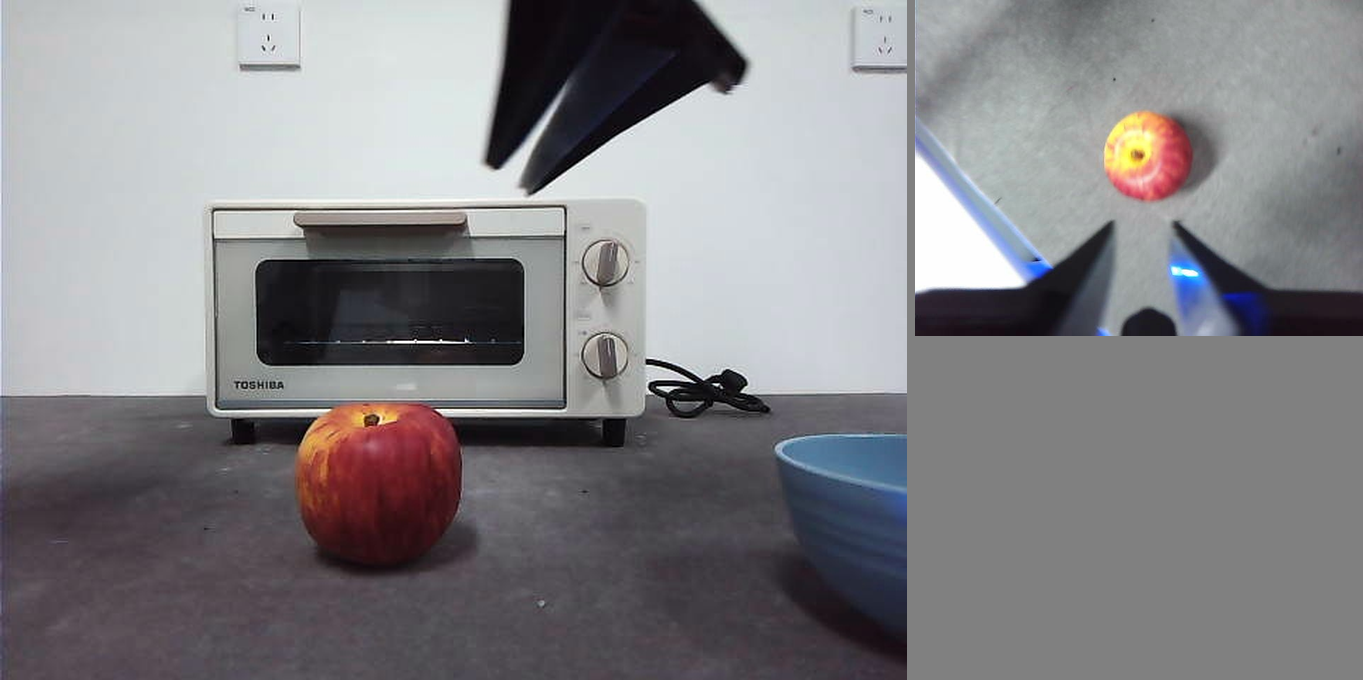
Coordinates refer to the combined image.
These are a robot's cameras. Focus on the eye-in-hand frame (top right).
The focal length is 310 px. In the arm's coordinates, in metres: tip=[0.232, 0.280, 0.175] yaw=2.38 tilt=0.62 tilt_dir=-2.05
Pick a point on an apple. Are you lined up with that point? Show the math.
Apple: pixel (1147, 156)
Where the gripper would land if lowered vertically: (1176, 232)
Gap right in the image ≈ -0.017 m
Gap up in the image ≈ 0.058 m
Image right, in the arm's axes = (cos(yaw), sin(yaw)) = (cos(2.38), sin(2.38)) = (-0.724, 0.690)
Image up, in the arm's axes = (-sin(yaw), cos(yaw)) = (-0.690, -0.724)
Move = gap right × image right + gap up × image up = -0.017 × (-0.724, 0.690) + 0.058 × (-0.690, -0.724) = (-0.028, -0.054) m
Target = tip + move = (0.232, 0.280) + (-0.028, -0.054) = (0.204, 0.226) m
Length of the move = √((-0.028)² + (-0.054)²) = 0.061 m
Lined up (within 0.02 m)? 0.061 ≥ 0.02, so no
